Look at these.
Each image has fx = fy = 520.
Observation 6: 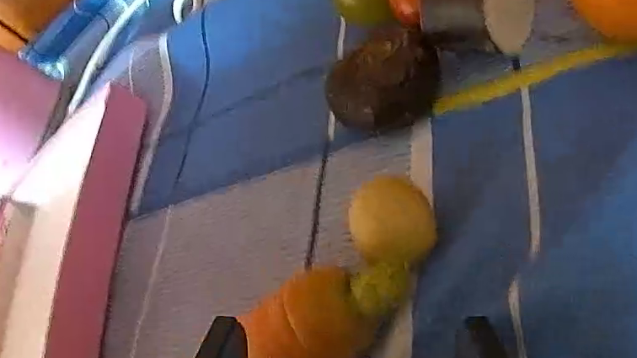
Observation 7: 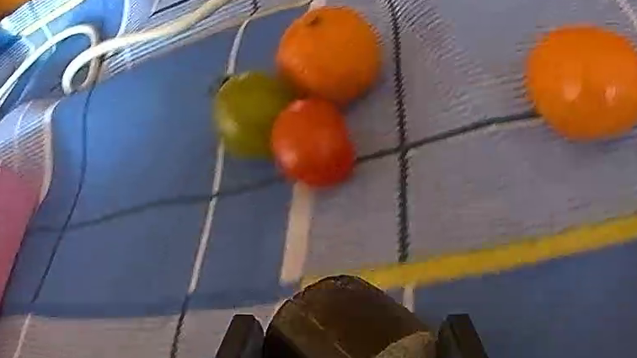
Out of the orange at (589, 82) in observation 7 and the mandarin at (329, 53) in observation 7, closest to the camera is the orange.
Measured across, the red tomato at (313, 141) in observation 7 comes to 3 cm.
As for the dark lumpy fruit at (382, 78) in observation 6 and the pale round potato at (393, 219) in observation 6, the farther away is the dark lumpy fruit.
